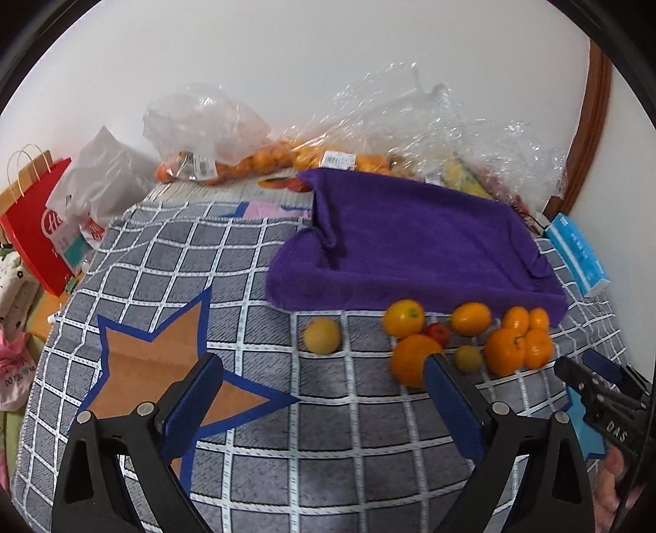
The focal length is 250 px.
Measure the width of the pale yellow fruit from the image.
[A] 0.031 m
[B] 0.020 m
[A]
How much distance separates the camera from the pale yellow fruit?
[A] 0.096 m
[B] 0.637 m
[C] 0.339 m
[D] 0.181 m
[D]
What is the distance between the camera and the orange star?
[A] 0.110 m
[B] 0.163 m
[B]
